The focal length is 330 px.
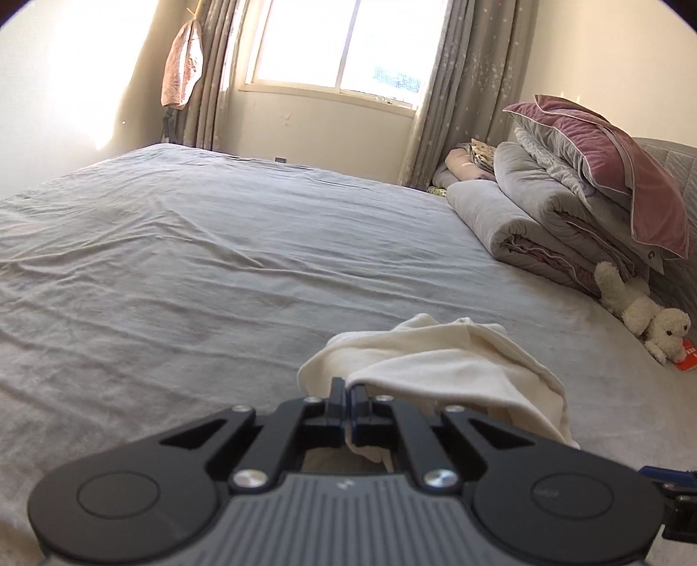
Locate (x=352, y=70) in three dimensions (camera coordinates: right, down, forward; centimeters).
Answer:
(4.4, -184.5, 204.8)

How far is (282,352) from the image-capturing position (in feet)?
1.007

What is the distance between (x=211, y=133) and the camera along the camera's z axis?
2.065 m

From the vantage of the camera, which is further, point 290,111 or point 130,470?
point 290,111

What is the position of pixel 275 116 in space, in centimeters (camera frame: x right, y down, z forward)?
(-54.5, -145.3, 214.1)

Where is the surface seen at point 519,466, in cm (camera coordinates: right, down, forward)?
(3.8, 3.5, 5.9)

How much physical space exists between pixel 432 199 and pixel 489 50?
5.637 feet

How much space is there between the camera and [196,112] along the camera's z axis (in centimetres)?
193.5

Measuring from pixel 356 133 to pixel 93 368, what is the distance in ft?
7.975

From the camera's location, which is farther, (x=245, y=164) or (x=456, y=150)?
(x=456, y=150)

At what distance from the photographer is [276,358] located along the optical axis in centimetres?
29.7

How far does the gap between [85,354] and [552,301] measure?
0.764 m

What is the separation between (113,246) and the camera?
40.3 cm

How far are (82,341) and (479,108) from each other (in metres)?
2.663

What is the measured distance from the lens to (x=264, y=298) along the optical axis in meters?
0.381

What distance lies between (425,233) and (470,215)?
22.7 centimetres

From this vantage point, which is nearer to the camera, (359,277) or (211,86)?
(359,277)

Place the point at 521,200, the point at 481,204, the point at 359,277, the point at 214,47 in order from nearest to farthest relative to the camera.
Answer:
1. the point at 359,277
2. the point at 521,200
3. the point at 481,204
4. the point at 214,47

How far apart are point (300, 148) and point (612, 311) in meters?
2.296

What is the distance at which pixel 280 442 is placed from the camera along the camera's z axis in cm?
7.4

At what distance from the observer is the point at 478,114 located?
2.022 metres

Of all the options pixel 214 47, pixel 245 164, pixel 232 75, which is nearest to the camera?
pixel 245 164

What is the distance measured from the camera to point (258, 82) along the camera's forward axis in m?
2.048
